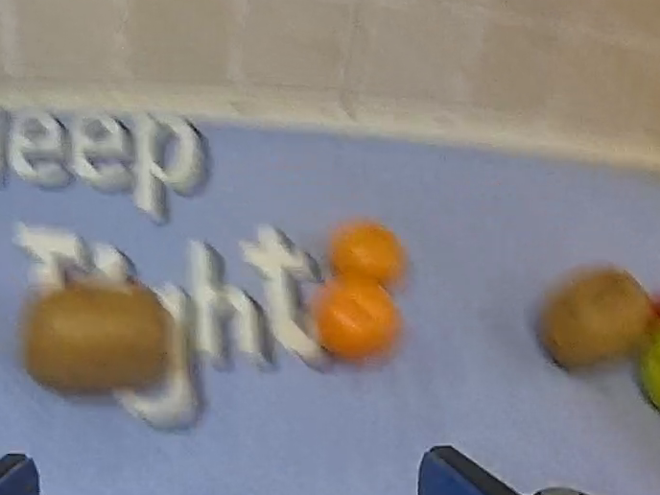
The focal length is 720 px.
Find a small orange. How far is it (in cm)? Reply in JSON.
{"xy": [355, 312], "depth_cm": 32.3}
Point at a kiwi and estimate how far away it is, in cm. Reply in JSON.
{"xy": [88, 334], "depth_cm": 27.8}
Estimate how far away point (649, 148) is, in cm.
44.6
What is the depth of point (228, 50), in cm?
44.6
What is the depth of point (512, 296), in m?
0.366
